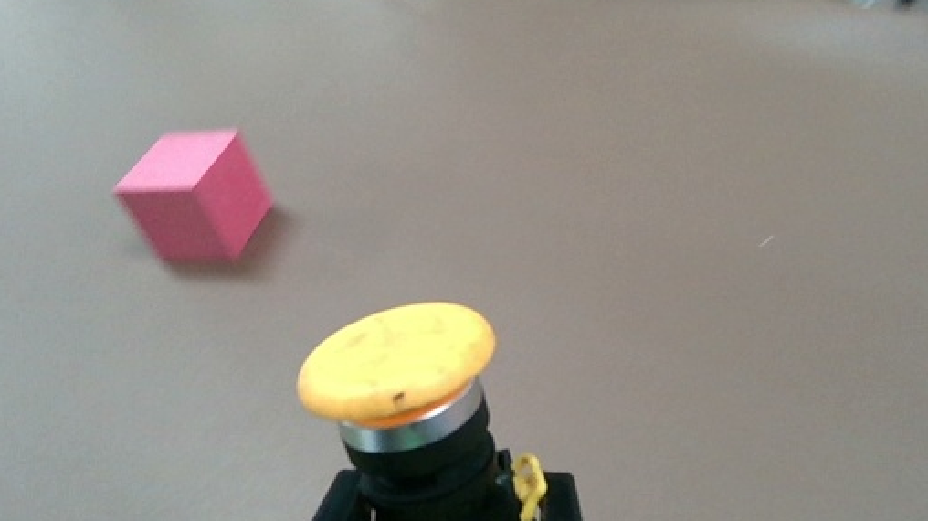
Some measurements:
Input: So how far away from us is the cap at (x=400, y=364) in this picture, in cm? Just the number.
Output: 12.7
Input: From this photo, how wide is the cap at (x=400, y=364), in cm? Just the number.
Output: 3.7
